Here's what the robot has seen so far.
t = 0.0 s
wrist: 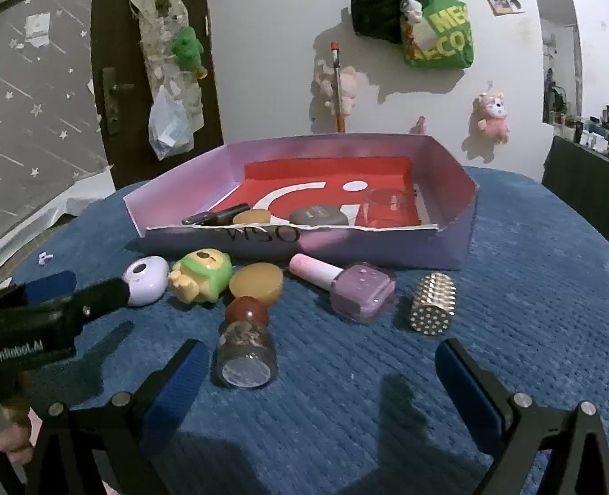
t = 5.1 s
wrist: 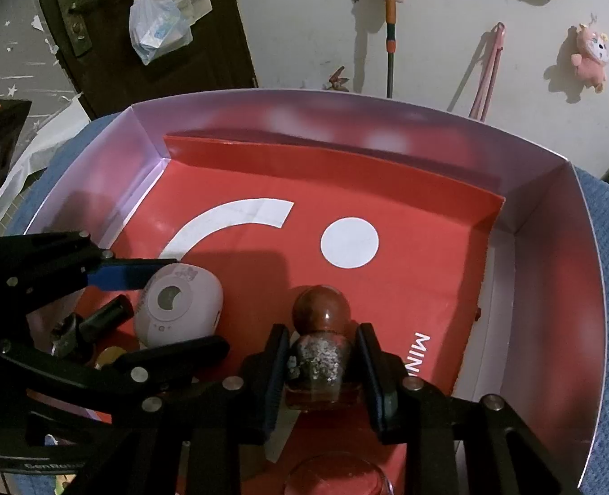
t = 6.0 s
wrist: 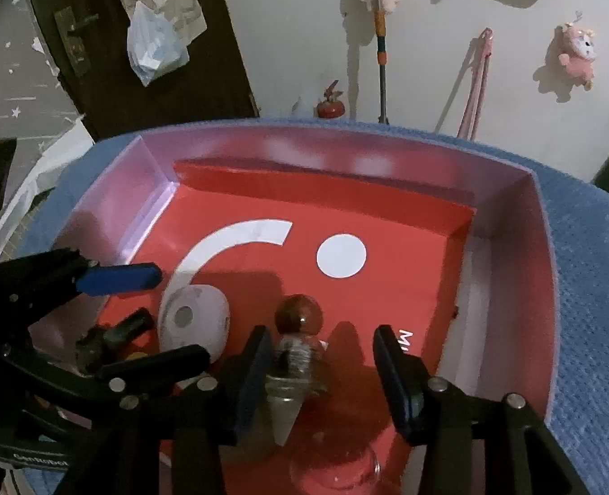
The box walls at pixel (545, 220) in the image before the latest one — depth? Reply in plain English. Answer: From the look of it, the box walls at pixel (545, 220) in the image before the latest one is 9.8 cm from the camera.
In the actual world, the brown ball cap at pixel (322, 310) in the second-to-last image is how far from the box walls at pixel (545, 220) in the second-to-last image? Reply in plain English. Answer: In the real scene, the brown ball cap at pixel (322, 310) in the second-to-last image and the box walls at pixel (545, 220) in the second-to-last image are separated by 12.0 cm, point to point.
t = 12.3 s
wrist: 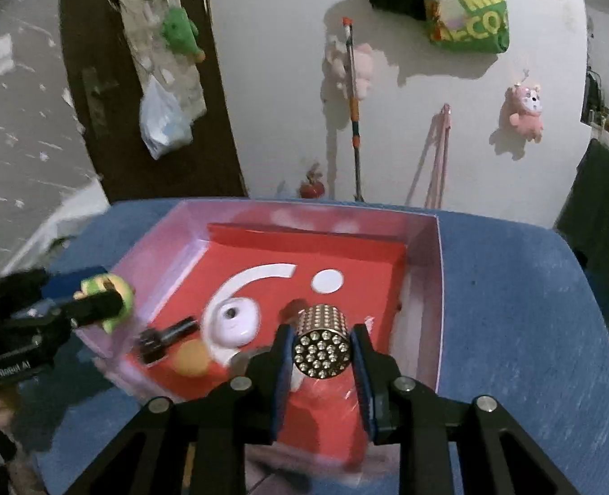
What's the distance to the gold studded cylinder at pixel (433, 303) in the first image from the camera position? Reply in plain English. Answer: From the look of it, the gold studded cylinder at pixel (433, 303) in the first image is 13.4 cm from the camera.
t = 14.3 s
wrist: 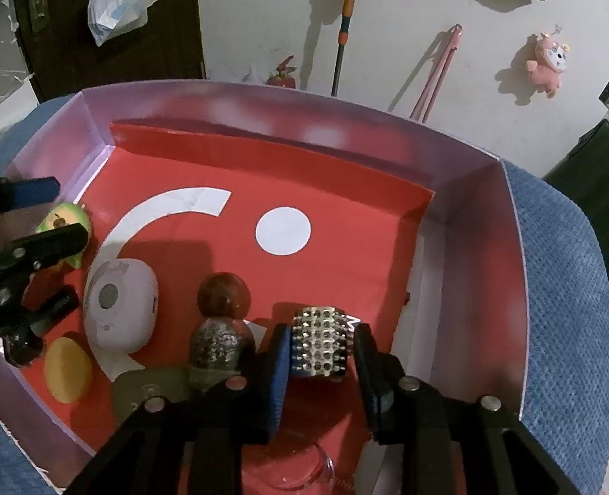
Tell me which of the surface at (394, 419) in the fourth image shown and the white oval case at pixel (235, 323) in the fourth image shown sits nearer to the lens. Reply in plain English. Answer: The nearer to the camera, of the surface at (394, 419) in the fourth image shown and the white oval case at pixel (235, 323) in the fourth image shown, is the surface at (394, 419) in the fourth image shown.
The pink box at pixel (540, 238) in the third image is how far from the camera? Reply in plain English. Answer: The pink box at pixel (540, 238) in the third image is at a depth of 9.1 cm.
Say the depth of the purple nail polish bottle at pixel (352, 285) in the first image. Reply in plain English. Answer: The camera sees the purple nail polish bottle at pixel (352, 285) in the first image at a depth of 16.3 cm.
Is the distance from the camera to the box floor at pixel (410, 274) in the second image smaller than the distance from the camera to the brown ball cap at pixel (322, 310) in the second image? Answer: No.
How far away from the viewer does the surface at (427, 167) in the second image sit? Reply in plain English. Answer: The estimated depth of the surface at (427, 167) in the second image from the camera is 13.3 cm.
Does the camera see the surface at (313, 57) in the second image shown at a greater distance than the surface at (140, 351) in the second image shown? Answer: Yes.
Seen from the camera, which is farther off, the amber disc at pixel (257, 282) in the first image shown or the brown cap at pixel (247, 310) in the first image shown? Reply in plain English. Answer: Between the amber disc at pixel (257, 282) in the first image shown and the brown cap at pixel (247, 310) in the first image shown, the one lying at greater depth is the amber disc.
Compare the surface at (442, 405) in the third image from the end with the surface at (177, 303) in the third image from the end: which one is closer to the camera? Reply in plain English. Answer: Between the surface at (442, 405) in the third image from the end and the surface at (177, 303) in the third image from the end, the lens is nearest to the surface at (442, 405) in the third image from the end.
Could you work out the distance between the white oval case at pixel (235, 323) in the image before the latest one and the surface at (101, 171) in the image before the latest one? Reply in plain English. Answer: distance from the white oval case at pixel (235, 323) in the image before the latest one to the surface at (101, 171) in the image before the latest one is roughly 83.4 cm
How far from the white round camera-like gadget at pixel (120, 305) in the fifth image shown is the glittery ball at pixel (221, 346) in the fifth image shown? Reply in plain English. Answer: From the glittery ball at pixel (221, 346) in the fifth image shown to the white round camera-like gadget at pixel (120, 305) in the fifth image shown it is 5.8 cm.
